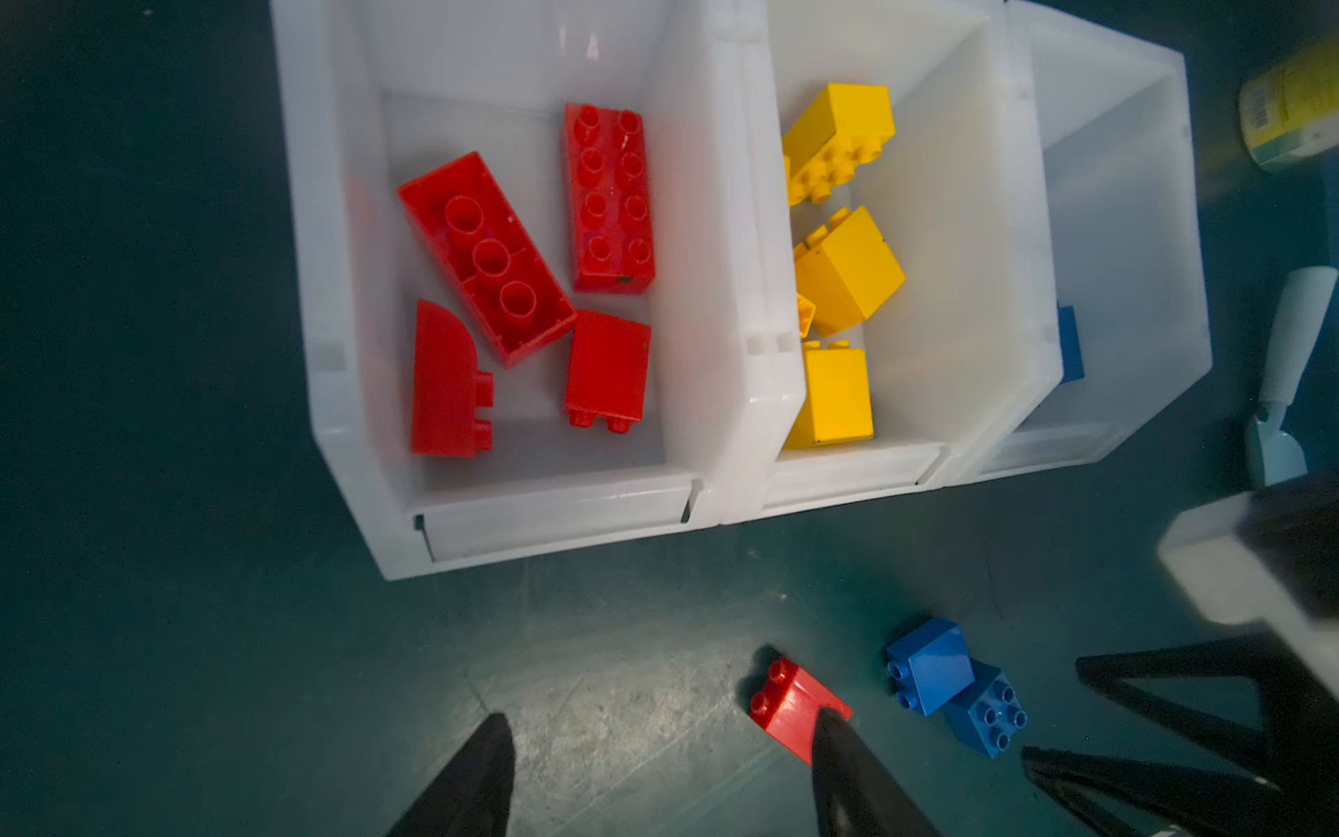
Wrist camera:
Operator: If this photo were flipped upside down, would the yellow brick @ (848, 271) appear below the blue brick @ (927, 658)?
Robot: yes
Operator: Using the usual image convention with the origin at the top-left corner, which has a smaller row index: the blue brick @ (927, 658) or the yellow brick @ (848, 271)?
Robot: the yellow brick
